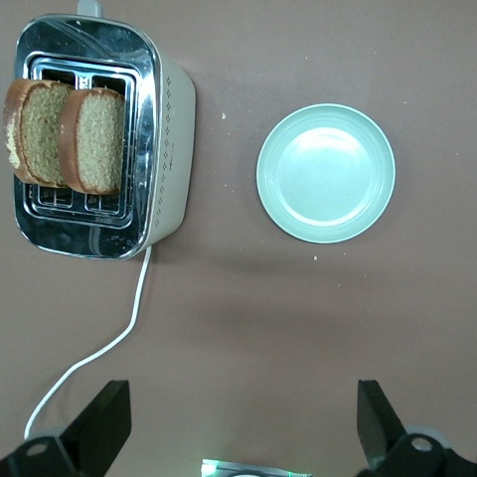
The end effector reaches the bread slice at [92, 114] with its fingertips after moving 6.3 inches to the left, 6.6 inches up and 8.7 inches forward.
